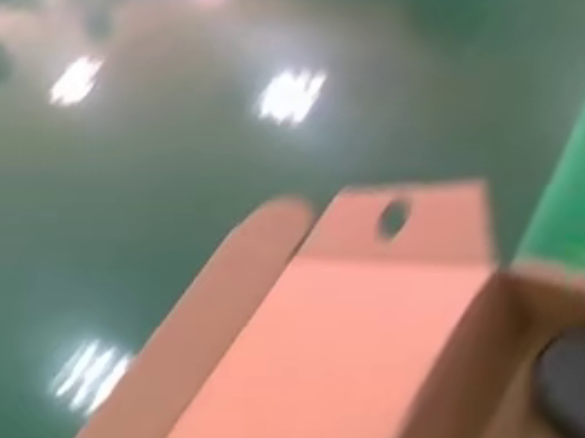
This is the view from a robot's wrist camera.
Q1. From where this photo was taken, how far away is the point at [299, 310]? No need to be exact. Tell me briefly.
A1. In camera coordinates, the point at [299, 310] has a depth of 22 in.

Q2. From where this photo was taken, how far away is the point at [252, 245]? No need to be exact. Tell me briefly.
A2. In camera coordinates, the point at [252, 245] has a depth of 24 in.

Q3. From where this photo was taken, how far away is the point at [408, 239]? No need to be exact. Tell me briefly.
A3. In camera coordinates, the point at [408, 239] has a depth of 21 in.

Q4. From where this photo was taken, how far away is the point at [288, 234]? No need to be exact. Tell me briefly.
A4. In camera coordinates, the point at [288, 234] has a depth of 24 in.

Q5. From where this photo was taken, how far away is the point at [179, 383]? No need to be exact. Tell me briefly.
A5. In camera coordinates, the point at [179, 383] has a depth of 22 in.

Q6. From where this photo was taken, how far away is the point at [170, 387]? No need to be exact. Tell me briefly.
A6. In camera coordinates, the point at [170, 387] has a depth of 22 in.

